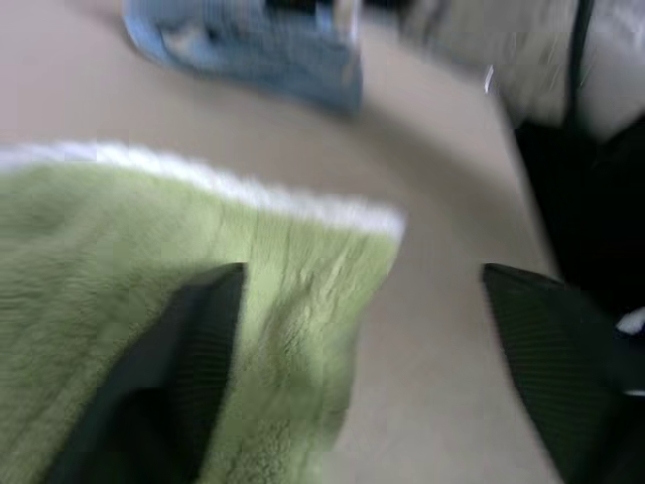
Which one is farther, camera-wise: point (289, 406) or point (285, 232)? point (285, 232)
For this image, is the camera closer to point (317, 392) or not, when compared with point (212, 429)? no
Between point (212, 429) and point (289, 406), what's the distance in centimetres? 2.6 cm
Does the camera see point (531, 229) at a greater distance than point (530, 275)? yes
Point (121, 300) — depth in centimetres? 9.5 cm
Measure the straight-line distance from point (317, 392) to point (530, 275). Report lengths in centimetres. 5.9 cm
